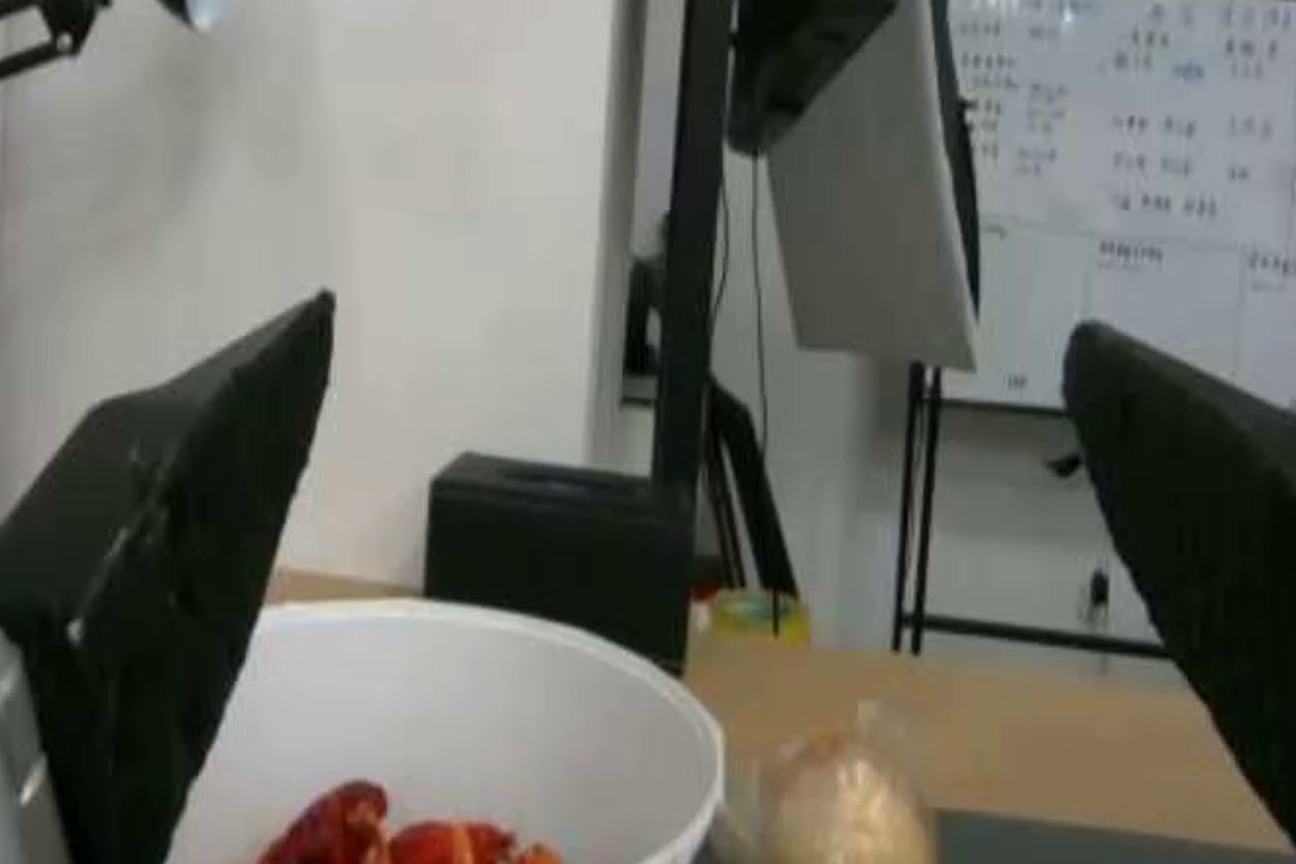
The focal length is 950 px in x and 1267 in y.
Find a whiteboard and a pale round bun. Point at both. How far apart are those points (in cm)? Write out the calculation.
Whiteboard: at (1247, 177), depth: about 276.0 cm
Pale round bun: at (849, 845), depth: about 43.0 cm
Difference across the image: about 181.0 cm
Depth difference = 276.0 - 43.0 = 233.0 cm
Straight-line distance = sqrt(difference across the image^2 + depth difference^2) = sqrt(181.0^2 + 233.0^2) = 295.0 cm
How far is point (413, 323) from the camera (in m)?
0.847
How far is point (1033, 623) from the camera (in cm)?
300.7
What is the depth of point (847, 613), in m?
3.029
